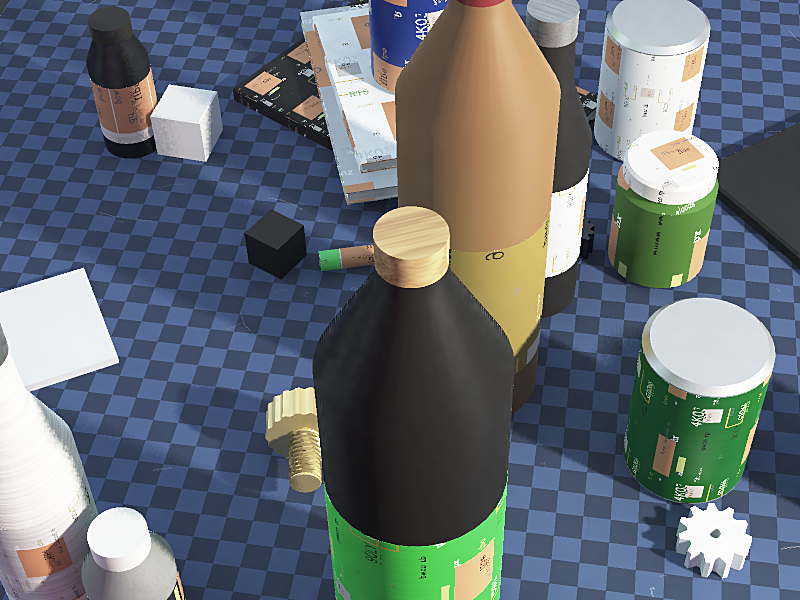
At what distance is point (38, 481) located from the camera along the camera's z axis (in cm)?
65.1

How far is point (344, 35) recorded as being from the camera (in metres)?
1.083

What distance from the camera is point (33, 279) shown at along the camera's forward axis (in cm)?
94.7

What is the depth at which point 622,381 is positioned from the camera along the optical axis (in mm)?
873

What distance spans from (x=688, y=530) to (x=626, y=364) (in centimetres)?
14.1

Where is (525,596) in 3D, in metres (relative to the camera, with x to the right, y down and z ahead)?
(0.072, 0.170, 0.766)

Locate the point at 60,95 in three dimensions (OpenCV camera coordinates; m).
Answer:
(-0.276, -0.166, 1.089)

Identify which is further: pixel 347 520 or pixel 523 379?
pixel 523 379

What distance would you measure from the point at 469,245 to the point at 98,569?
259 millimetres

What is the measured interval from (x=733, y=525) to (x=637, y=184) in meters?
0.229

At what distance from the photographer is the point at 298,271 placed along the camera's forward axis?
3.107 feet

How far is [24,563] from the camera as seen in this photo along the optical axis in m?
0.689

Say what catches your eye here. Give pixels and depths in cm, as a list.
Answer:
- cube [187,123]: 100.3 cm
- bottle [128,560]: 66.9 cm

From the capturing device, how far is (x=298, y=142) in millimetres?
1043

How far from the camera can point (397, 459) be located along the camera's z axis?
1.843 feet

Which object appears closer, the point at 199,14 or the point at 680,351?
the point at 680,351

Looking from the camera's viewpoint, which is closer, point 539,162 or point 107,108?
point 539,162

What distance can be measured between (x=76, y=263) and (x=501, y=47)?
41.6 cm
